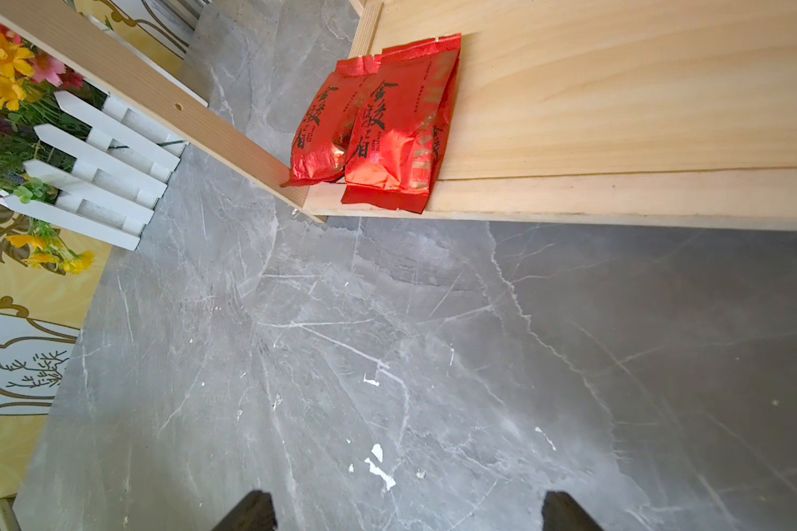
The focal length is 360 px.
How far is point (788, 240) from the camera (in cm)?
14.5
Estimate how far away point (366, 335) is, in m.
0.241
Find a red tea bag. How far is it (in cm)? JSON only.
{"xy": [327, 125], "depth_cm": 23.7}
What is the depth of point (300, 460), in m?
0.244
